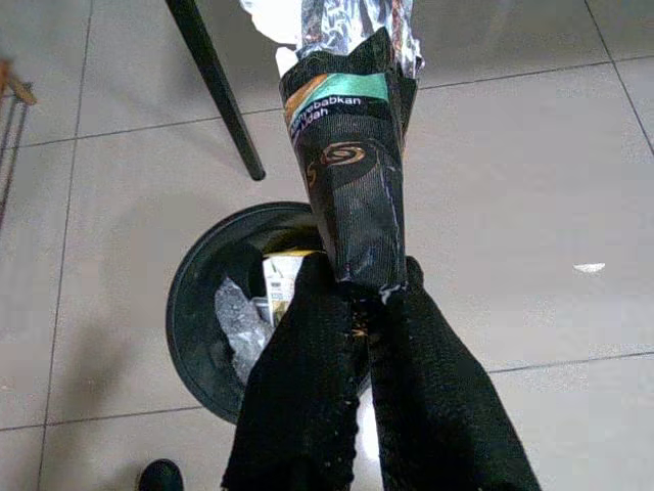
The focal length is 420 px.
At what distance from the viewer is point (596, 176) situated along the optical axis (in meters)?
0.74

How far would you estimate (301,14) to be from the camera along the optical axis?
129mm

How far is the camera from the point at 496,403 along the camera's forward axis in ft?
0.21

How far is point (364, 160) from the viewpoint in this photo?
0.10 meters

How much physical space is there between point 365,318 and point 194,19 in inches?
19.87

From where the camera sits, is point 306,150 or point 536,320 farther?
point 536,320

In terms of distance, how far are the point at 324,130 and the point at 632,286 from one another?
2.528 feet

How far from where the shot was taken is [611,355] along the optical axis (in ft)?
2.12

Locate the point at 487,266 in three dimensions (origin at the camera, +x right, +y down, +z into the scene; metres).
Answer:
(0.275, 0.044, 0.705)

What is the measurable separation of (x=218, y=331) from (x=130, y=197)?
39.5 centimetres

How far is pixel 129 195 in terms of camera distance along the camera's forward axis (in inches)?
31.95

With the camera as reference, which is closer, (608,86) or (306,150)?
(306,150)

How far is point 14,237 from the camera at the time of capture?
31.49 inches

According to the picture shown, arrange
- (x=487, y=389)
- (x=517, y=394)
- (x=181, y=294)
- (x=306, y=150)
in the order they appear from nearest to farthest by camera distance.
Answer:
(x=487, y=389)
(x=306, y=150)
(x=181, y=294)
(x=517, y=394)

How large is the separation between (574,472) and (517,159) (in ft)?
1.69

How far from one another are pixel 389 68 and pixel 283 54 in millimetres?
34

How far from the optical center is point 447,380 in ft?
0.21

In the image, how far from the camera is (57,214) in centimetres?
80.9

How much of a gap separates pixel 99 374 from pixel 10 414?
0.16 m

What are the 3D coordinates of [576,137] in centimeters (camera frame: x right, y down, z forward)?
(46.7, -19.3, 76.7)

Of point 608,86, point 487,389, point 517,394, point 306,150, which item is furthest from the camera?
point 608,86

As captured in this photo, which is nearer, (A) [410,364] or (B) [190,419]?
(A) [410,364]

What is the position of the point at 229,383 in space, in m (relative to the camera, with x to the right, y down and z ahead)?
(-0.124, 0.180, 0.521)
